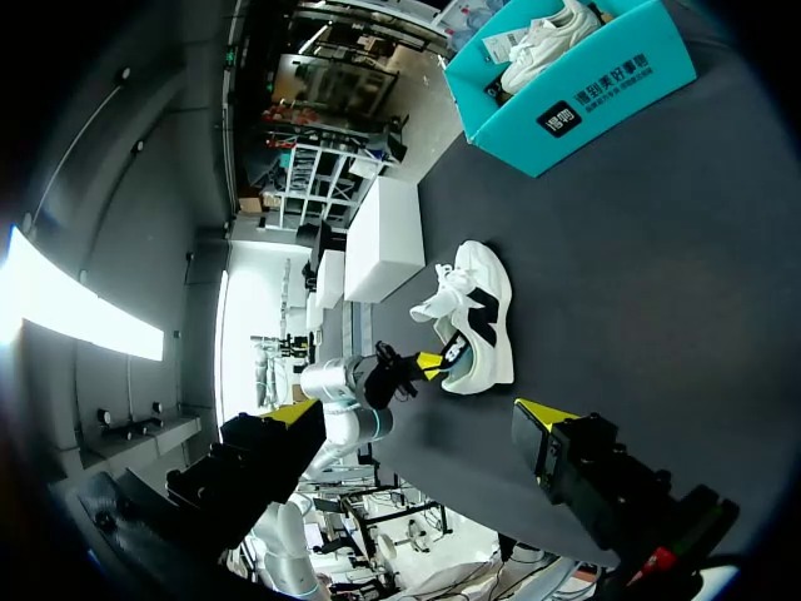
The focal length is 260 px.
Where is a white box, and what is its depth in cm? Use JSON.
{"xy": [384, 256], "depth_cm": 67.7}
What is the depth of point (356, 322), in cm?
139.6
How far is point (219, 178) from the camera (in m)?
3.03
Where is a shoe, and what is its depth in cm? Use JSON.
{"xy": [468, 306], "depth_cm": 43.4}
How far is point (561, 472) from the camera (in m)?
0.06
